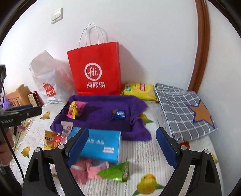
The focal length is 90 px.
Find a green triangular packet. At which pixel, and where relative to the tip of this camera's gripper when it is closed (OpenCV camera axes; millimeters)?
[116,172], offset (-13, 117, 34)

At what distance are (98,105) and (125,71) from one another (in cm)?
22.8

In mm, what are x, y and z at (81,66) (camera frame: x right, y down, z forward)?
(-183, -160, 364)

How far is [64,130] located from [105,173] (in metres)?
0.174

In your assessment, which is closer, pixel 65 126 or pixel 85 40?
pixel 65 126

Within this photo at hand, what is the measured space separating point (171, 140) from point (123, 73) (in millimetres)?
456

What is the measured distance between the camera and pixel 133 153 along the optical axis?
24.8 centimetres

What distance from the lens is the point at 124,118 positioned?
1.164 feet

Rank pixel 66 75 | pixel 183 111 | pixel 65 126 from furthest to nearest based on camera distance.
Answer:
pixel 66 75, pixel 183 111, pixel 65 126

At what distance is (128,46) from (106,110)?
1.063 ft

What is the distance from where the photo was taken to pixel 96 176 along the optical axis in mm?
173

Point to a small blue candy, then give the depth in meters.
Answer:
[118,113], 0.358 meters

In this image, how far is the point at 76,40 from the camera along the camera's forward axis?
362mm

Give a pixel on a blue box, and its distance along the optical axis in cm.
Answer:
[104,144], 21.5 cm

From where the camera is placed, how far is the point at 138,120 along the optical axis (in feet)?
1.009

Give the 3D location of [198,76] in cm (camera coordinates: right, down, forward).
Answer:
(45.9, -15.9, 39.7)

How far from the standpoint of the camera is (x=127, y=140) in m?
0.283

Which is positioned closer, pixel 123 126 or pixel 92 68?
pixel 123 126

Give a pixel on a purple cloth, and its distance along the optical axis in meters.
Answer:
(104, 111), 0.394 meters

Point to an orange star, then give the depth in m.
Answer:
(201, 113), 0.315 m

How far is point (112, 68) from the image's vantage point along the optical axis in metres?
0.360

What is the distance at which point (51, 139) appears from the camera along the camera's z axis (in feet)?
0.782

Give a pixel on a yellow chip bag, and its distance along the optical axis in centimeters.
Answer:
(139, 90), 45.3 centimeters
